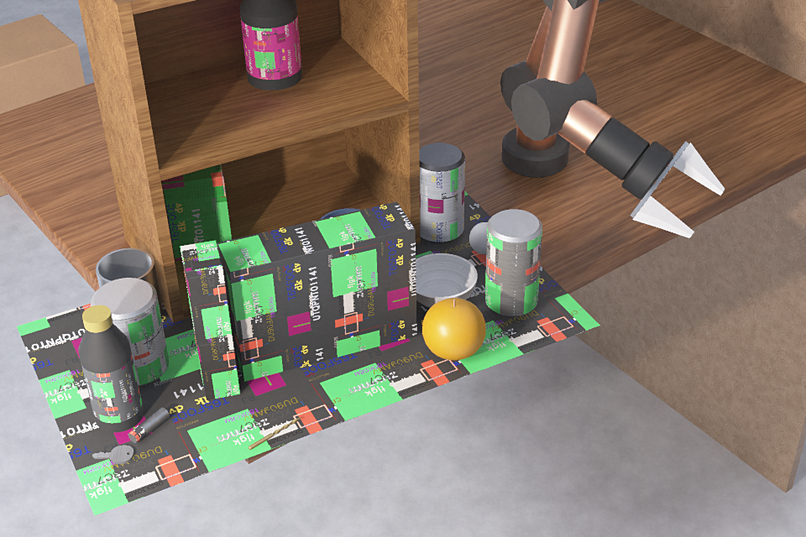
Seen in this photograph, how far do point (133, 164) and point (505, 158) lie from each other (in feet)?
1.88

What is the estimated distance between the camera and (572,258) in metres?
1.60

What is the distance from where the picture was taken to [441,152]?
158.0 centimetres

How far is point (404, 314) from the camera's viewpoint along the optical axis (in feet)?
4.75

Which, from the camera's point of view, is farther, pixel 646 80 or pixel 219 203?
pixel 646 80

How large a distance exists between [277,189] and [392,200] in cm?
18.1

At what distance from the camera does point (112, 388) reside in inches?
51.91

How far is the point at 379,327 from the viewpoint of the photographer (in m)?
1.45

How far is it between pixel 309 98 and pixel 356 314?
281 mm

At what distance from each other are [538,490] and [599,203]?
2.875 feet

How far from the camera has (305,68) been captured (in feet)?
5.12

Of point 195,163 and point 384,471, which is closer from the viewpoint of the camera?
point 195,163

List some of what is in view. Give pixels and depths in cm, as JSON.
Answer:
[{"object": "bowl", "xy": [443, 278], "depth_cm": 155.5}, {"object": "can", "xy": [138, 324], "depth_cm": 136.1}]

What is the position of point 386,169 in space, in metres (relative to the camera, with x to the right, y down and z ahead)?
(-0.022, -0.132, 1.622)

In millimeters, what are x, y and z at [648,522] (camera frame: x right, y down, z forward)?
(470, 486, 2325)

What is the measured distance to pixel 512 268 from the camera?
1.45 meters

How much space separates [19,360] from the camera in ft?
8.94

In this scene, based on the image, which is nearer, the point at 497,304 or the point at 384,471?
the point at 497,304
